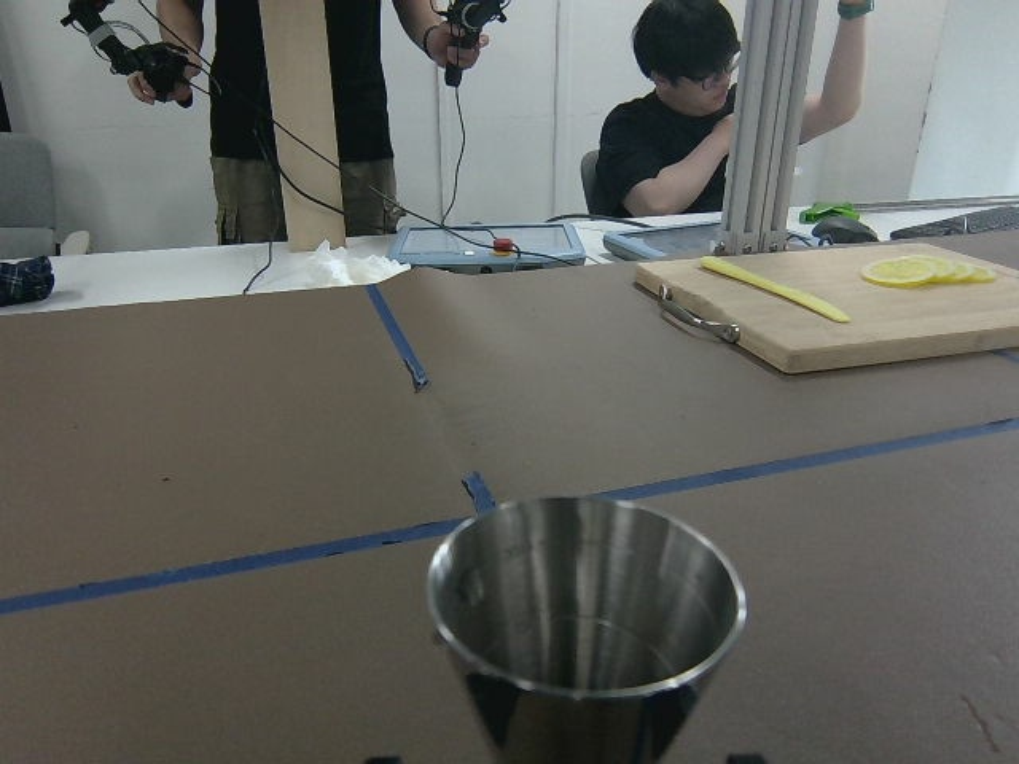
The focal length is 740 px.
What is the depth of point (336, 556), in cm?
31.0
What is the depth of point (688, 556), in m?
0.131
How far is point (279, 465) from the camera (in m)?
0.380
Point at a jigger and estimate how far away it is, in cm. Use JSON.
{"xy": [589, 616], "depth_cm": 14.5}
